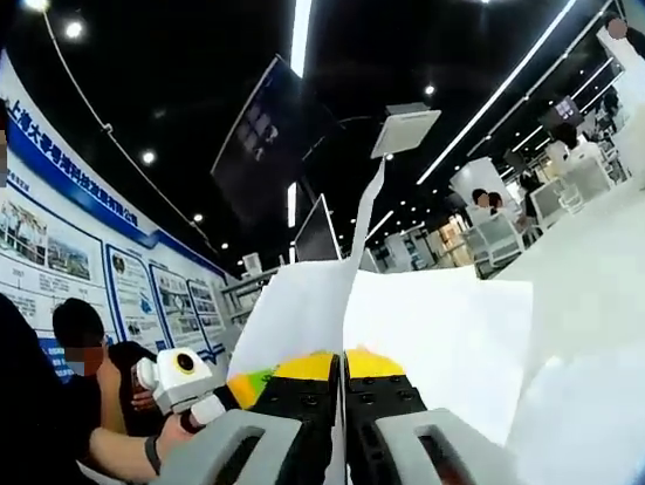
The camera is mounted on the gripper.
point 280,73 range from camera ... 0.6m
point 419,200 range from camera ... 5.3m
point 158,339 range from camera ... 1.8m
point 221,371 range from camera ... 2.9m
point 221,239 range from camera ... 4.6m
